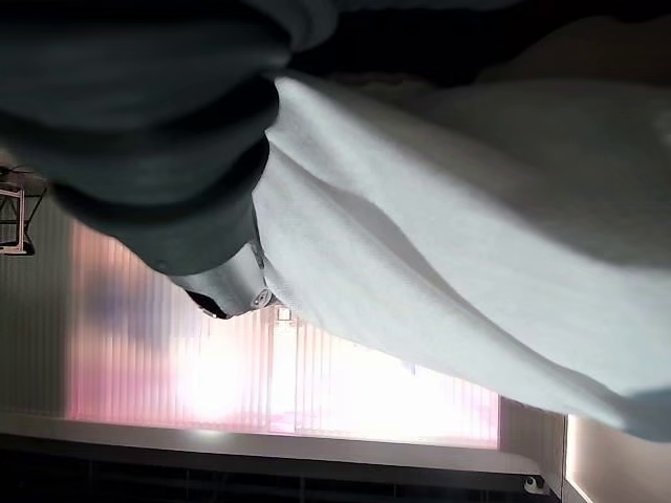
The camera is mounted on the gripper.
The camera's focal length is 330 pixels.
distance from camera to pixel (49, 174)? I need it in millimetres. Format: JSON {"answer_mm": 120}
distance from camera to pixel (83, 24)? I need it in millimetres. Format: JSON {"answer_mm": 84}
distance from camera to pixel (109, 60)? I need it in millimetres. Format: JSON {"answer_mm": 93}
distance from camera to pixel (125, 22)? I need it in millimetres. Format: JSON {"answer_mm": 88}
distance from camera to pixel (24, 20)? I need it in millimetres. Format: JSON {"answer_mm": 80}
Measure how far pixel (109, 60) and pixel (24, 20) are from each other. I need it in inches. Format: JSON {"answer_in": 0.8}
